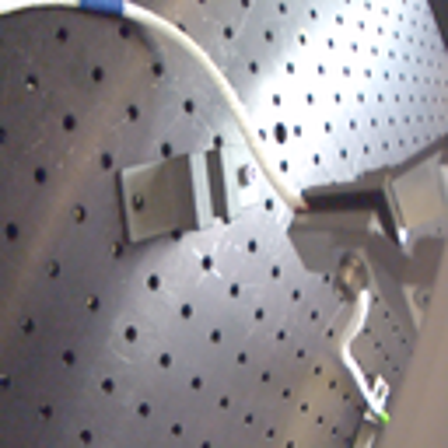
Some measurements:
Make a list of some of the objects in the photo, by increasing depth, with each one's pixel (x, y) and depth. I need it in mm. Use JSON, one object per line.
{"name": "gray metal bracket", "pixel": [187, 190], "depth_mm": 181}
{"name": "white cable", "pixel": [358, 316], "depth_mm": 284}

